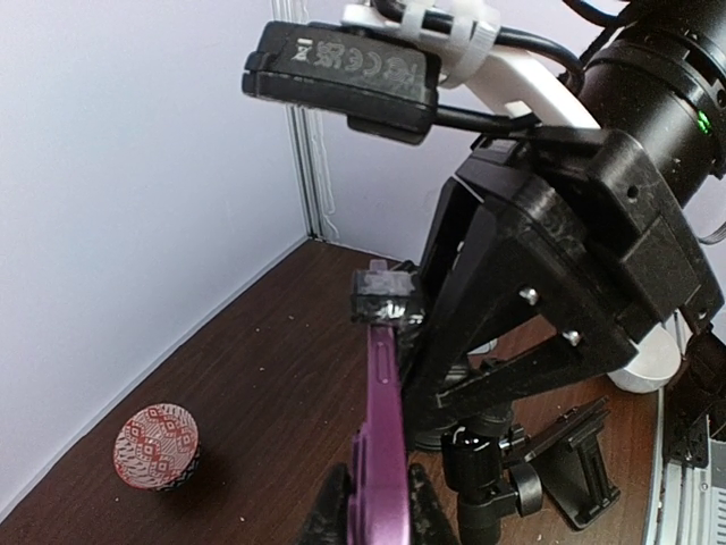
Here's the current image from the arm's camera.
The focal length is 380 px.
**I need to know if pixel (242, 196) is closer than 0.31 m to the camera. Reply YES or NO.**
NO.

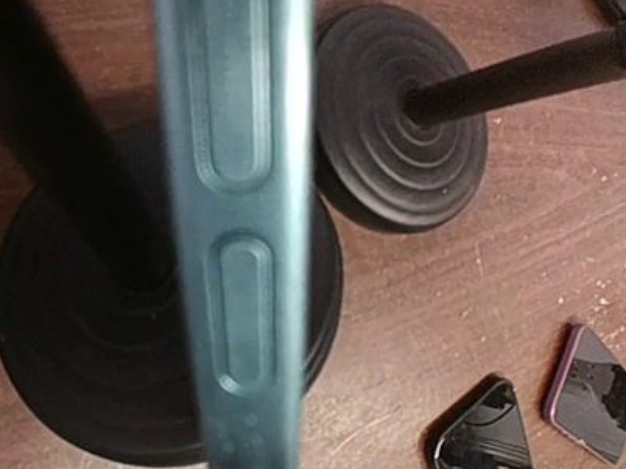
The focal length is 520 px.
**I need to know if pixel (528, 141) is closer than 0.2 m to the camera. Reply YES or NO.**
NO.

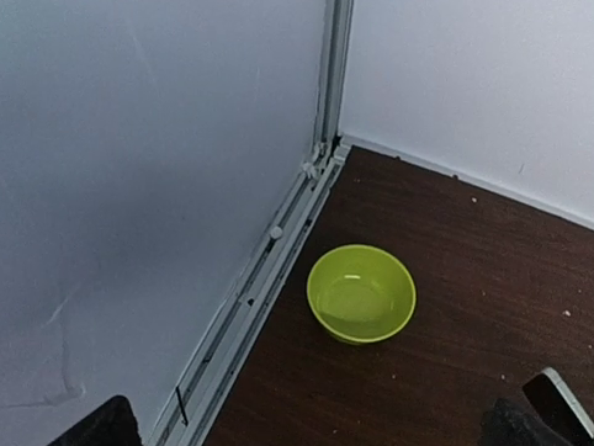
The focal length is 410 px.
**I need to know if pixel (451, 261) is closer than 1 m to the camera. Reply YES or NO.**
YES.

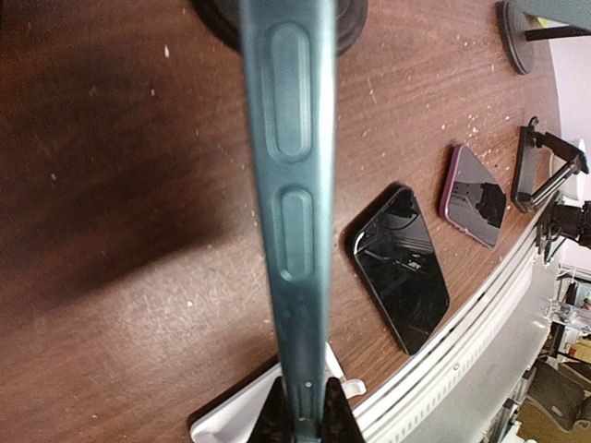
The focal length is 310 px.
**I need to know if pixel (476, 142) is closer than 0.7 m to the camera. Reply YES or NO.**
YES.

